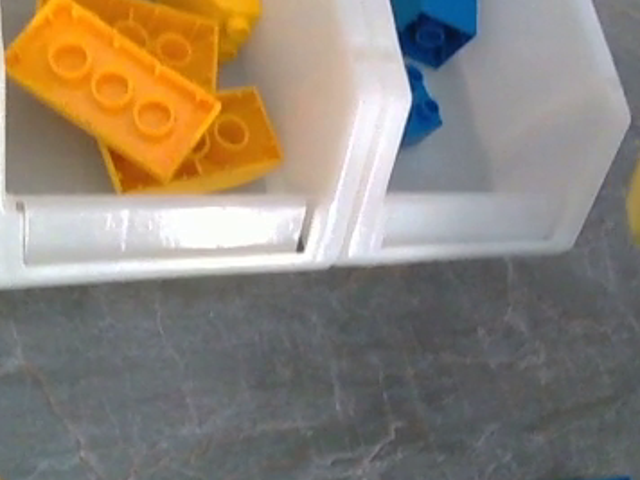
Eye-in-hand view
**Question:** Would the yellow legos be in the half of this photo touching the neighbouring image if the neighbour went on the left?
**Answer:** yes

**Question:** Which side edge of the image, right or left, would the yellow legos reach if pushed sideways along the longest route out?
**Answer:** right

